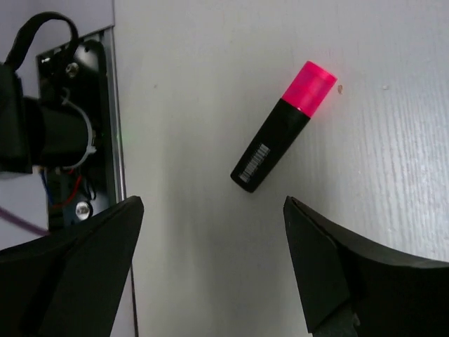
The estimated width of the pink-capped marker near [311, 86] is 2.5 cm.
From the lens, the pink-capped marker near [311, 86] is about 19.4 cm away.
In the real world, the longest dimension of the pink-capped marker near [311, 86] is about 10.6 cm.
